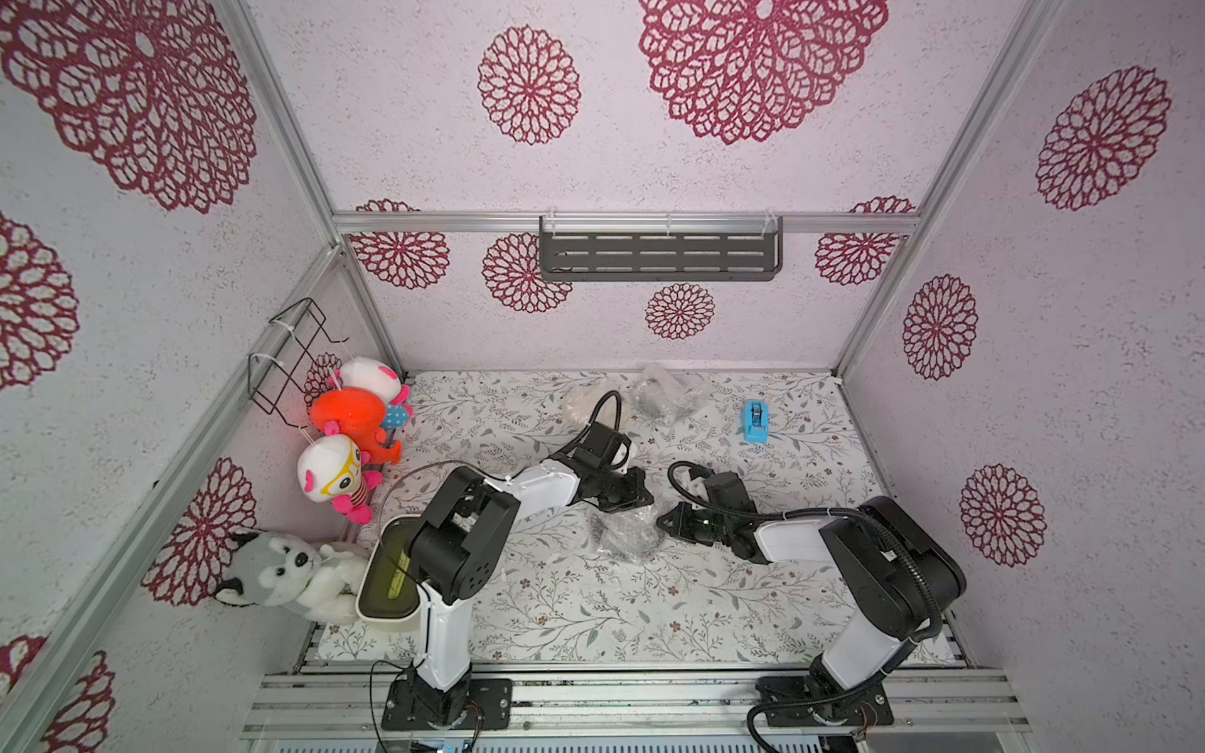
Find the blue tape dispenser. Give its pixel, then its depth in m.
(756, 415), 1.098 m
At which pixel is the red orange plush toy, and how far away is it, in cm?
(354, 413), 90.4 cm
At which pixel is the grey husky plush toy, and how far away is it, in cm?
(323, 584), 77.9 cm
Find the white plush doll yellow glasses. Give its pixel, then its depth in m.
(330, 469), 0.816 m
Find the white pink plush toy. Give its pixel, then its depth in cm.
(374, 376), 96.3 cm
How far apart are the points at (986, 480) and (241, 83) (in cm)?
140.1
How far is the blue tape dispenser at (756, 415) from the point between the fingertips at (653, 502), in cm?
35.5
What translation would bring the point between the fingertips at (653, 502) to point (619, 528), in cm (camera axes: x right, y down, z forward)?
-6.9, 4.4, -3.1
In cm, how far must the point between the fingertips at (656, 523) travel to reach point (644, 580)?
11.8
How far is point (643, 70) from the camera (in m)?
0.770
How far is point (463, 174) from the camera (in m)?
0.889
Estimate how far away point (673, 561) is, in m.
0.915
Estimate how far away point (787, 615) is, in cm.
84.8
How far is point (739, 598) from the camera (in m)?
0.872
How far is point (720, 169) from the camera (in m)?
0.888
